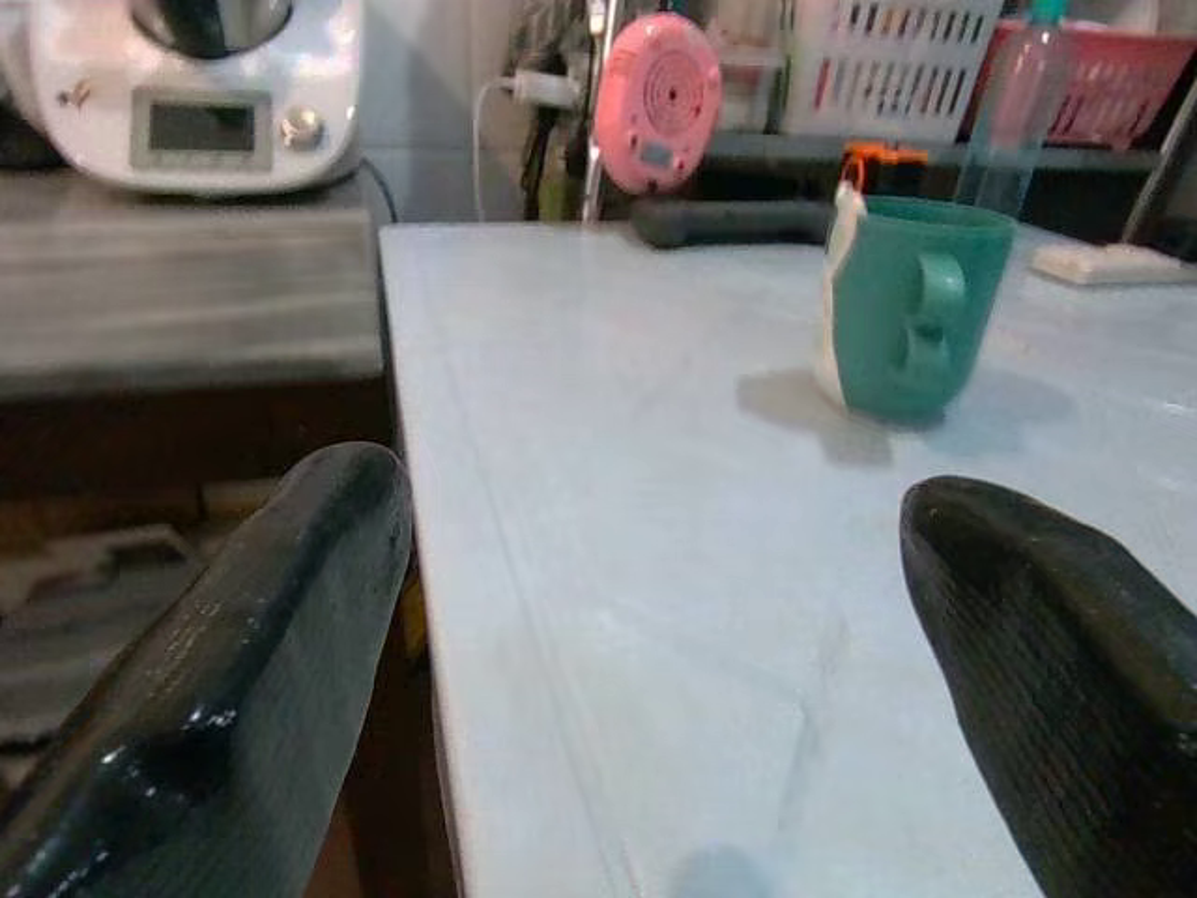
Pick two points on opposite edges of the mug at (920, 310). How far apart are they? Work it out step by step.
Real size ≈ 7.4 cm
Edge pixels: (823, 292), (987, 324)
Apparent size = √((987 − 823)² + (324 − 292)²) = 167 px
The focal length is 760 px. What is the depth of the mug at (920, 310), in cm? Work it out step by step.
Depth = focal length × real size / apparent size = 760 × 7.4 / 167 = 33.7 cm
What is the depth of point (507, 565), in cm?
25.7
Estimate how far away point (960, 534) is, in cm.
8.9
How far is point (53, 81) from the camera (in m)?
0.69
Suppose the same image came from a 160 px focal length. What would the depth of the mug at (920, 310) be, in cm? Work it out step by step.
Depth = focal length × real size / apparent size = 160 × 7.4 / 167 = 7.1 cm
